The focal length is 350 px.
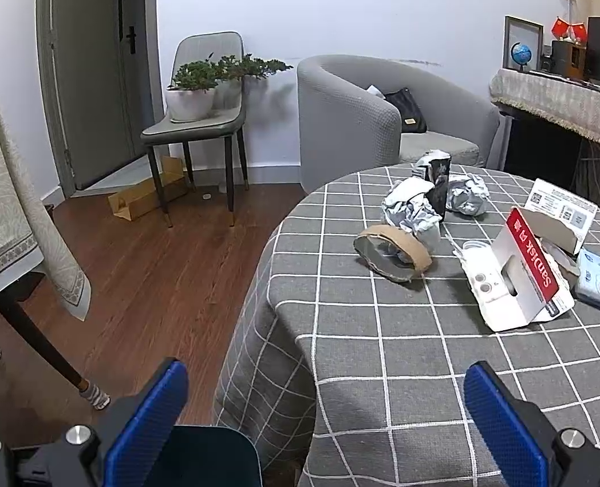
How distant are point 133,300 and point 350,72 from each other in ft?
4.11

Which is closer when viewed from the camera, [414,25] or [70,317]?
[70,317]

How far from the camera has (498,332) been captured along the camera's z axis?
0.20 metres

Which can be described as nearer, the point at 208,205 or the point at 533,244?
the point at 533,244

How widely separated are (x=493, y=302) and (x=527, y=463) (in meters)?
0.18

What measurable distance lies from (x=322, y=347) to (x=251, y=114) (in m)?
1.67

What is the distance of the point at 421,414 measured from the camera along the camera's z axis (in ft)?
0.52

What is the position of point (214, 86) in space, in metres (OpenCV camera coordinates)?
(-0.356, -0.648, 1.324)

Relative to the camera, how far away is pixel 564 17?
3.956 ft

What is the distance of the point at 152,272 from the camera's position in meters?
1.20

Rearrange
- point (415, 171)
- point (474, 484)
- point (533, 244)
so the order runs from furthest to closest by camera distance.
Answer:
point (415, 171) → point (533, 244) → point (474, 484)

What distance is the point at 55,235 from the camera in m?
0.51

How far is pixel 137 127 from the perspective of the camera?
8.201 ft

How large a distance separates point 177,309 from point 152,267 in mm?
290

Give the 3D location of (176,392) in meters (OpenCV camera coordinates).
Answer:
(-0.037, 0.043, 0.092)

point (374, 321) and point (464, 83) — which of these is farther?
point (464, 83)

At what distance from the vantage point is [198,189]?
1.84m

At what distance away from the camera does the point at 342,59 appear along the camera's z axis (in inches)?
54.76

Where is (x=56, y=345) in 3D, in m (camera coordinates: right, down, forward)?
(-0.768, 0.303, 0.875)

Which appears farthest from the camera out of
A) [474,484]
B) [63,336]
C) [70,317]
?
[70,317]

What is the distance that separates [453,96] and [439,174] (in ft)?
4.13

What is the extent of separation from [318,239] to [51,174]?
2270 millimetres

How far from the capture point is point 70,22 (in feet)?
5.23
